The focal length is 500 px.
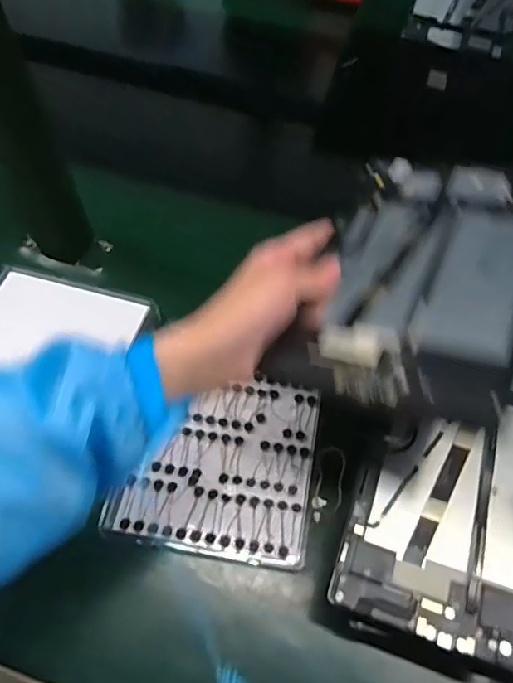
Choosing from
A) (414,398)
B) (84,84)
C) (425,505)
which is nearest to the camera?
(425,505)

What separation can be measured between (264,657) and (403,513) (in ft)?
0.497

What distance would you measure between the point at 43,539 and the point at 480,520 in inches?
11.41

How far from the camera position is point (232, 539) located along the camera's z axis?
407mm

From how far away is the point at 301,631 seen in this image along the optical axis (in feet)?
1.235

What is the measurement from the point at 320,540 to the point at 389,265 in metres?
0.232

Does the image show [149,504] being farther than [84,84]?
No

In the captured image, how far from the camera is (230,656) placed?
1.213 ft

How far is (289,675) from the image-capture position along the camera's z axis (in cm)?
36.1

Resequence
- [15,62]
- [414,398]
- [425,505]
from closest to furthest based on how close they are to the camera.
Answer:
[425,505], [414,398], [15,62]

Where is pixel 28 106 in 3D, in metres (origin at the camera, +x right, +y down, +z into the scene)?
(-0.203, -0.210, 0.466)

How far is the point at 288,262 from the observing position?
1.137 ft

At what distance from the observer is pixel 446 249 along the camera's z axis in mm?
350

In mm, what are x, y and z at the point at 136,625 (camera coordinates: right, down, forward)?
(-91, 216, 382)

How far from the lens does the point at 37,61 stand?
717mm

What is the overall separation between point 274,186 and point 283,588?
2.625ft

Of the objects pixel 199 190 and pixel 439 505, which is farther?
pixel 199 190

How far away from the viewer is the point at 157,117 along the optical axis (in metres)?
0.886

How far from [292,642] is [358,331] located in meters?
0.241

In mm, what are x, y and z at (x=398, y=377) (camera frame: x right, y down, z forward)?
(82, 21, 287)

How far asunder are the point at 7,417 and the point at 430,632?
28.2cm

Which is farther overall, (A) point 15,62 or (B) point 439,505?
(A) point 15,62

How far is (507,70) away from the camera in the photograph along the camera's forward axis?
0.628m
